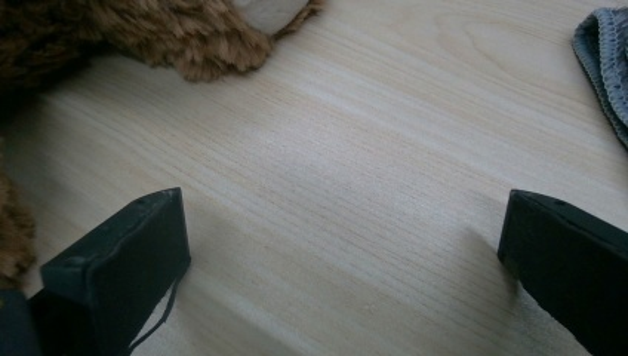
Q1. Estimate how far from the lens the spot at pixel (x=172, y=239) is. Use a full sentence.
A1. The distance from the camera to the spot at pixel (x=172, y=239) is 7.5 centimeters.

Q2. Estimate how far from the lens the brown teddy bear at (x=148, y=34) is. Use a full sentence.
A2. The distance from the camera to the brown teddy bear at (x=148, y=34) is 11.2 centimeters.

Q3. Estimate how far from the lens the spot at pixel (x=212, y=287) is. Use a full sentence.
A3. The distance from the camera to the spot at pixel (x=212, y=287) is 9.3 centimeters.

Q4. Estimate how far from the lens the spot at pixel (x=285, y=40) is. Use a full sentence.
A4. The distance from the camera to the spot at pixel (x=285, y=40) is 13.8 centimeters.

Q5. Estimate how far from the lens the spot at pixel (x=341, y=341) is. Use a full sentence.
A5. The distance from the camera to the spot at pixel (x=341, y=341) is 8.7 centimeters.

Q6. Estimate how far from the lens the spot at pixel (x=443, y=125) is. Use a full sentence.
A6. The distance from the camera to the spot at pixel (x=443, y=125) is 11.8 centimeters.

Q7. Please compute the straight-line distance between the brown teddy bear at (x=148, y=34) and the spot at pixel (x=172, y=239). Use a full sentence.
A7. The direct distance between the brown teddy bear at (x=148, y=34) and the spot at pixel (x=172, y=239) works out to 7.9 centimeters.

